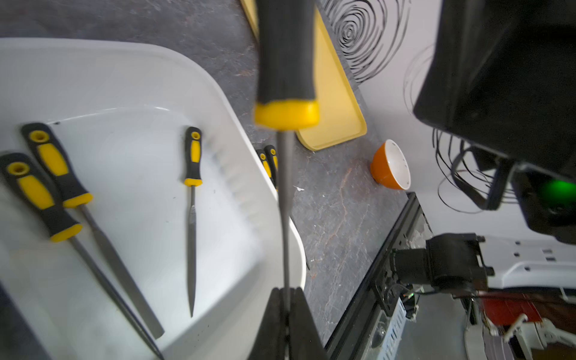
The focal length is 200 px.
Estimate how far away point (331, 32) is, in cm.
59.8
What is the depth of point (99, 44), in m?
0.14
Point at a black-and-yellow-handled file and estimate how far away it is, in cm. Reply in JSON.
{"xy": [46, 149], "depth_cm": 14.2}
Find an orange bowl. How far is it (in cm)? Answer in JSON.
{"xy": [388, 166], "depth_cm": 44.4}
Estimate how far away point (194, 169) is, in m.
0.21
